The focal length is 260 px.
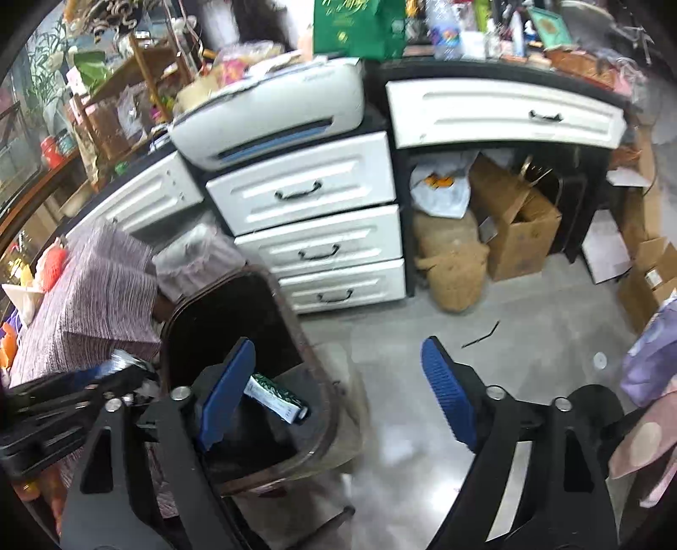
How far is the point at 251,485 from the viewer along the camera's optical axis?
0.17m

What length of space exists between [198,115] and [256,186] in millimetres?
225

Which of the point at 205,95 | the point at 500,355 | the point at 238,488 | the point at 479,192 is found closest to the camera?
the point at 238,488

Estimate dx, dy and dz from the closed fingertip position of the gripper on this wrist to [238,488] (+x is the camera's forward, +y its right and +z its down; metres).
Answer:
(0.043, -0.097, 0.167)

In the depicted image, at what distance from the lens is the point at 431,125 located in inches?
18.22

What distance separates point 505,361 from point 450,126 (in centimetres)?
69.3

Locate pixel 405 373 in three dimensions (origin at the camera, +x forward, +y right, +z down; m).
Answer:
(0.749, 0.202, 0.305)

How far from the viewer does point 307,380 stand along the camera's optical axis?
21.56 inches

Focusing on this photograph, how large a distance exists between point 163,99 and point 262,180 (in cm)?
57.2

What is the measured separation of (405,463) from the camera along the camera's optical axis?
56.6cm

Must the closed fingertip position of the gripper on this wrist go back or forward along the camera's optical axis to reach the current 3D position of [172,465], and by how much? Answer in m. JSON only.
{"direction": "back", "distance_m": 0.086}

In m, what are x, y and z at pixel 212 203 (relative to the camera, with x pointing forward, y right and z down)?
(0.596, -0.326, -0.181)

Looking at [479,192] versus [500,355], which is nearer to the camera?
[500,355]

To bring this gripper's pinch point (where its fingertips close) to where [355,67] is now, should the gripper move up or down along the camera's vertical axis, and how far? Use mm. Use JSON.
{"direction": "up", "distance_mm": 402}

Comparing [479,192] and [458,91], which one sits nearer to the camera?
[458,91]

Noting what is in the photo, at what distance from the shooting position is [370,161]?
52.6cm

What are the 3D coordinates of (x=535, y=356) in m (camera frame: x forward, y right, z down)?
(0.643, 0.636, 0.268)

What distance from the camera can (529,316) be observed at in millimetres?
738

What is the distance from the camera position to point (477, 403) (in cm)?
6.9

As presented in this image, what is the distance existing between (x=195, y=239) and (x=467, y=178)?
0.86 metres

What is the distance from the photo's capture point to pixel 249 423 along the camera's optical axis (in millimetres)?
460

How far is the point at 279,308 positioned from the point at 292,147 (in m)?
0.37

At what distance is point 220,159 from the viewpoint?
50.0 centimetres

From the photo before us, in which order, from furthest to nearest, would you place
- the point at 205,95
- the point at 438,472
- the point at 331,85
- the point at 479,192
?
the point at 479,192, the point at 438,472, the point at 205,95, the point at 331,85

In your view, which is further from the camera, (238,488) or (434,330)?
(434,330)

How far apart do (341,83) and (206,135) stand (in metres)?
0.29

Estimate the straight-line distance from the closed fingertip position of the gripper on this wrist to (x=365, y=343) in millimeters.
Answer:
748
